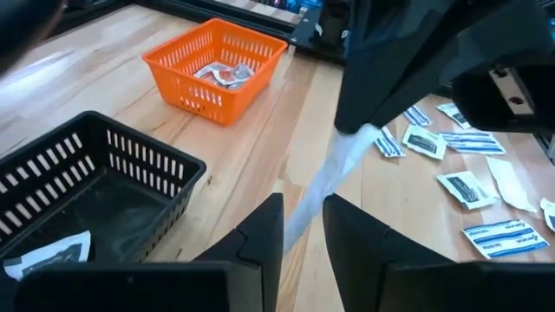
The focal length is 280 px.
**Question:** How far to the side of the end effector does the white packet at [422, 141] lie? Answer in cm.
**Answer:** 18.3 centimetres to the right

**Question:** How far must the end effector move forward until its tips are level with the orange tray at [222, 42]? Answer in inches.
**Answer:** approximately 13.7 inches

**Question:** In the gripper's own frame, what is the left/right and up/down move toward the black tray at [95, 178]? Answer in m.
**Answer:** 0.172 metres to the left and 0.045 metres down

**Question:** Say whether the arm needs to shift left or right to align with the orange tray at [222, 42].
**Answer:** left

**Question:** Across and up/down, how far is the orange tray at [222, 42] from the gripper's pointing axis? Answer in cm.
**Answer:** 9.5 centimetres to the left and 7.5 centimetres up

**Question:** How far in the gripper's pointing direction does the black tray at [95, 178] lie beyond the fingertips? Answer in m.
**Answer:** approximately 0.126 metres

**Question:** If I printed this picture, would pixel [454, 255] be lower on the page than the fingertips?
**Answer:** yes

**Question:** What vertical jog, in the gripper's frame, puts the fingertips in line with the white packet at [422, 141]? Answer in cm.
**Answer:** 5.3 centimetres down

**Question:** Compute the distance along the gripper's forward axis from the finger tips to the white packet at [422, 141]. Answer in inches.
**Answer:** approximately 10.6 inches

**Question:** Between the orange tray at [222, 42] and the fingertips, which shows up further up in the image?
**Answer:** the orange tray at [222, 42]

